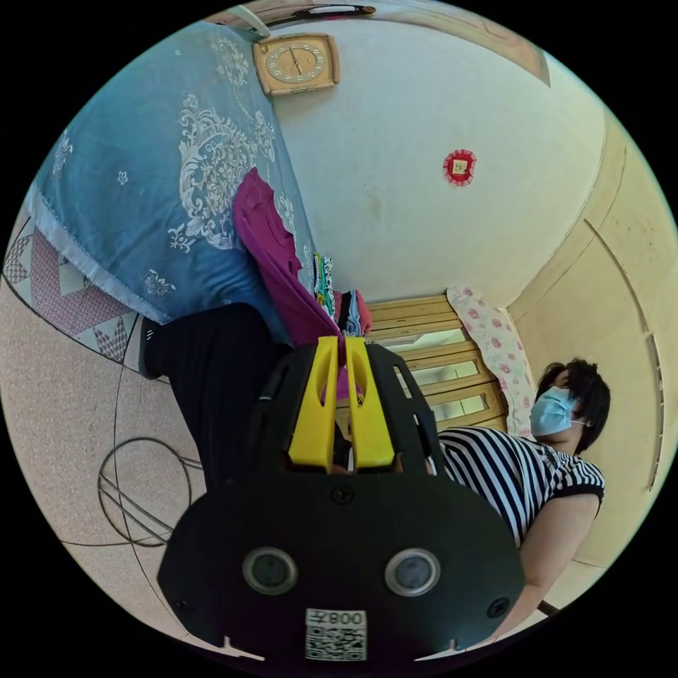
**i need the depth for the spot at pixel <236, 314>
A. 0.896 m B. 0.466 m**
B.

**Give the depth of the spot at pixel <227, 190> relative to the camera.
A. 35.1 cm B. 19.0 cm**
A.

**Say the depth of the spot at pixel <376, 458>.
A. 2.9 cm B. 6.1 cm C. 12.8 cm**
B.

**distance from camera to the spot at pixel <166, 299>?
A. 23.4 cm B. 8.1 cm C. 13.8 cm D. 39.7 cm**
D.

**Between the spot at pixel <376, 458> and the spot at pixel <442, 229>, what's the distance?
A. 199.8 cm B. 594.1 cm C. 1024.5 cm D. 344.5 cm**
A.

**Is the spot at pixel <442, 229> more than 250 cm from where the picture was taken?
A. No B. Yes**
A.

